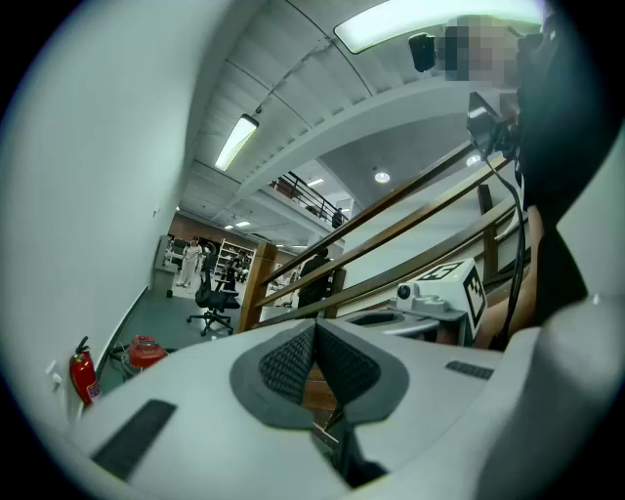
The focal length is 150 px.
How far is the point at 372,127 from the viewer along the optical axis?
39.56 inches

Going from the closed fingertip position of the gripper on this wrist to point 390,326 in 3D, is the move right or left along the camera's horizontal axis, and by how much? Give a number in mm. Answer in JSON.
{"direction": "right", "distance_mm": 56}

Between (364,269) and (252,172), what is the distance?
2533 millimetres

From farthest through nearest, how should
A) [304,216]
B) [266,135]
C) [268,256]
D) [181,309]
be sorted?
1. [304,216]
2. [181,309]
3. [266,135]
4. [268,256]

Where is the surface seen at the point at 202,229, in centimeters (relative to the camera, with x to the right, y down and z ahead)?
(-422.6, -74.9, 493.6)

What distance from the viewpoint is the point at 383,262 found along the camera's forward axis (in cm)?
203.9

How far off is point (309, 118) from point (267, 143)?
0.709 metres

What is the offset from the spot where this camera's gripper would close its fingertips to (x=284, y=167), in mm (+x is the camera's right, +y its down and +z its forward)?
(-375, -1149, 1703)

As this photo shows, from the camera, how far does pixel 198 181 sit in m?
2.922

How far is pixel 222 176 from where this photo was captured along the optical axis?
8.399 feet

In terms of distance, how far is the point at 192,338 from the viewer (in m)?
1.251

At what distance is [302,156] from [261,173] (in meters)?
0.813

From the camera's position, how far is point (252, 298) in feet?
4.117

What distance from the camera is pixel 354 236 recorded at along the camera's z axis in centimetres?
249.0

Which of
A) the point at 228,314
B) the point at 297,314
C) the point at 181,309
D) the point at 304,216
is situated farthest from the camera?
the point at 304,216

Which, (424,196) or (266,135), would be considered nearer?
(266,135)

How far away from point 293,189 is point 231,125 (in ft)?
8.035

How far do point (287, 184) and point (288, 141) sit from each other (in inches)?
86.98

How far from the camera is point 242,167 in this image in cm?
226.2

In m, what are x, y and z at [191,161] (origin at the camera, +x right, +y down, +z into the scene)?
(-2.196, -1.607, 2.024)

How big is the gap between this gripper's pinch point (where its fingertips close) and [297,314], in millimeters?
853

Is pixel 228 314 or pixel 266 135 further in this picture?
pixel 228 314

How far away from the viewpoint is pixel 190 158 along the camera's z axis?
1844 millimetres

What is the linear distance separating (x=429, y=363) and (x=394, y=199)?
83.2 centimetres

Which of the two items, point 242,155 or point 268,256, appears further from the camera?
point 242,155

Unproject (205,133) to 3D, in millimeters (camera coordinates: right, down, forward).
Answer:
(-1501, -1640, 1491)

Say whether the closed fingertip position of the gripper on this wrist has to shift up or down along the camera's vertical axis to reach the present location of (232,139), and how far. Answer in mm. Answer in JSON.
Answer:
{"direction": "up", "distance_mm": 1210}
